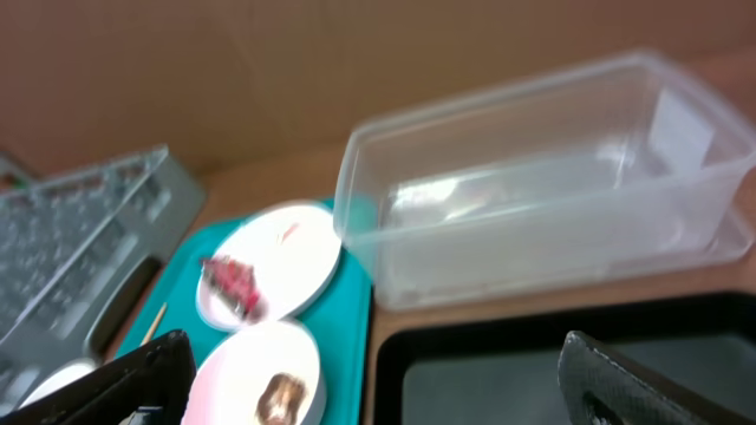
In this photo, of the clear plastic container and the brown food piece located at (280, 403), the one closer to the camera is the brown food piece.
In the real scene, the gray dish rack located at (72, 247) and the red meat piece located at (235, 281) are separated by 0.40 meters, point to point.
